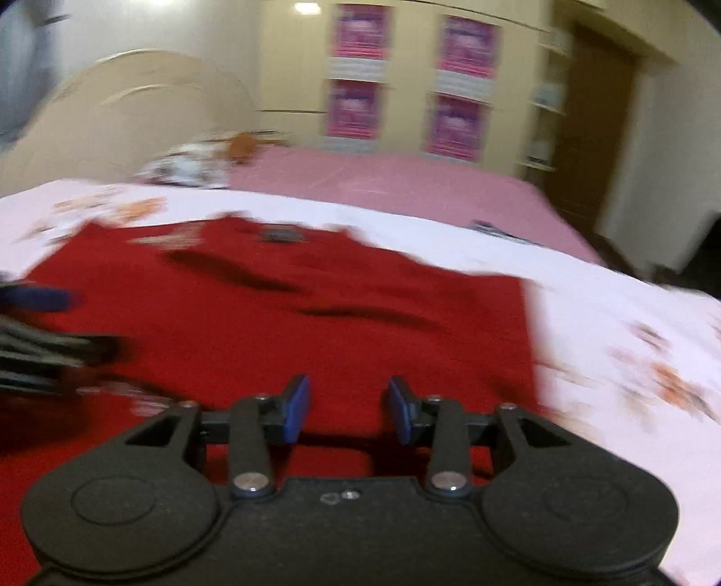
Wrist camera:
(1) The garment near [316, 316] is how far from the camera, in centimeters? Leave out the unit.
Solution: 20.7
(2) How far away from the viewer does the point at [312, 38] sit, in centimeters? Leave out the unit.
Solution: 183.0
(3) For this image, determine the depth of the point at [559, 201]. Measure in centimeters. Leave out the unit.
Solution: 257.6
(4) Work out how far the point at [443, 119] is from the camera's viewpoint. Measure in centimeters. Leave out the unit.
Solution: 207.1
(5) How far away from the viewer does the point at [203, 366] sit, in centimeters? Leave out the unit.
Solution: 16.5
